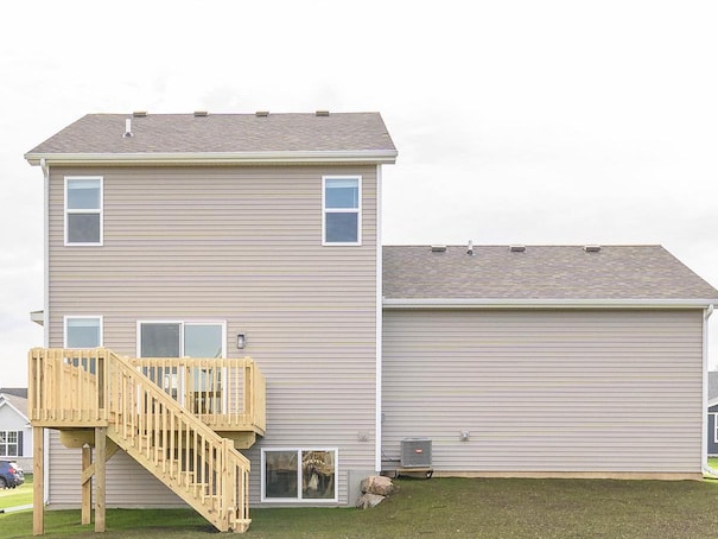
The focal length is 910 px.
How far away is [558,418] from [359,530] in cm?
622

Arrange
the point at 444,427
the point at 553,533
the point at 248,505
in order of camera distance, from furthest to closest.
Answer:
the point at 444,427
the point at 248,505
the point at 553,533

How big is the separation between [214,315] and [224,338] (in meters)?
0.51

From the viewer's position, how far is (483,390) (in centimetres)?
1900

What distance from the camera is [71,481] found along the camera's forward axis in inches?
702

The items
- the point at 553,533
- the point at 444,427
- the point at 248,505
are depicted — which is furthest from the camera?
the point at 444,427

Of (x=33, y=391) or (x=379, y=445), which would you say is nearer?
(x=33, y=391)

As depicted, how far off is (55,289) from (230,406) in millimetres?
4423

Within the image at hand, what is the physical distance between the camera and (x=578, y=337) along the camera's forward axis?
62.6ft

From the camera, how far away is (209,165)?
17865 millimetres

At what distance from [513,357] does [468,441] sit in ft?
6.47

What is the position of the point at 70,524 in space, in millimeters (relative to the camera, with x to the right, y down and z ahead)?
(-5078, 4483, 16053)

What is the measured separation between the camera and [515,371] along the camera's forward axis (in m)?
19.0

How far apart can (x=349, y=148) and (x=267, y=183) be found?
1.76 meters

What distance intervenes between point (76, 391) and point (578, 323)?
10207 millimetres

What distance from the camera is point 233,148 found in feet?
58.4

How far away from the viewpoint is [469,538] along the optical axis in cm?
1329

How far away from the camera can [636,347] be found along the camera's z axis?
19.1 metres

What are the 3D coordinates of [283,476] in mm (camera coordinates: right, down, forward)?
(-1469, 4006, 17605)

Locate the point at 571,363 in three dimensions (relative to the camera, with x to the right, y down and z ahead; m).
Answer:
(4.46, 1.98, 19.05)

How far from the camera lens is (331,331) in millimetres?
17707
